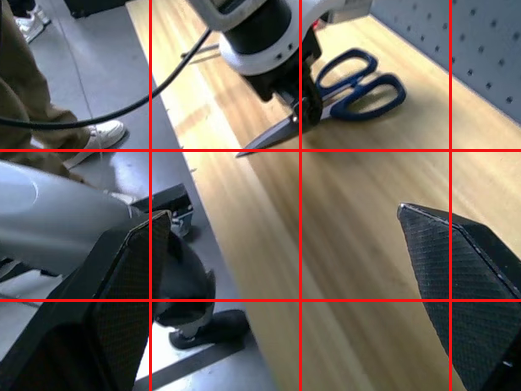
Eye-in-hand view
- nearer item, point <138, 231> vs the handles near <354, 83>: Point <138, 231>
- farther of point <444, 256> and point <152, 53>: Point <152, 53>
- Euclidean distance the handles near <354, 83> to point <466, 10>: 118 mm
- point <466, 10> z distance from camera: 318 mm
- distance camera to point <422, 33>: 376 mm
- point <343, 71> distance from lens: 365 mm
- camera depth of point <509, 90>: 310 mm
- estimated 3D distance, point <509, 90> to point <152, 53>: 403 mm
